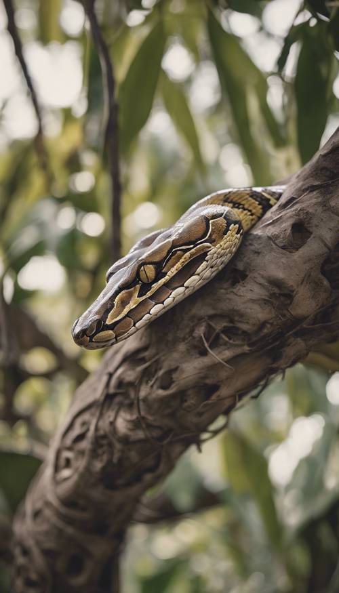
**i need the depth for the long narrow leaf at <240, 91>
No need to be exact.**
Depth: 0.72 metres.

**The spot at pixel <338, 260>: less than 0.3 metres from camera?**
no

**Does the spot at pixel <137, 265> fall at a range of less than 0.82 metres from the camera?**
yes

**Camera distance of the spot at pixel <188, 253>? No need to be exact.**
Somewhere near 0.53 metres.

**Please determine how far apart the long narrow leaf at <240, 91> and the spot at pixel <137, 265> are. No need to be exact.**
They're about 0.25 metres apart.

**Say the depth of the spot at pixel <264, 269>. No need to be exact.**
0.52 metres.

